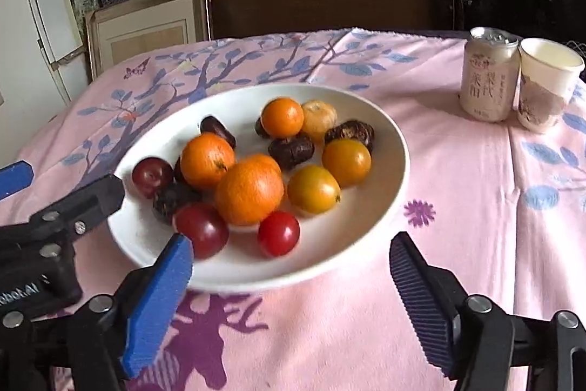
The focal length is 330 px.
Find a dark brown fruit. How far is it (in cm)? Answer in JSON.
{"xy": [357, 130], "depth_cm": 28.6}
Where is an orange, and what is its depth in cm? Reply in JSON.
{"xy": [207, 157], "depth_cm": 24.2}
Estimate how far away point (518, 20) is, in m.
0.825
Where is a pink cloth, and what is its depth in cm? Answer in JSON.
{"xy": [312, 382], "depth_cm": 15.4}
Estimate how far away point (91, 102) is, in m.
0.502
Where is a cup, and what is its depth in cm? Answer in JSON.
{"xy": [552, 69], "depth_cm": 23.1}
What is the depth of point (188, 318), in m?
0.196
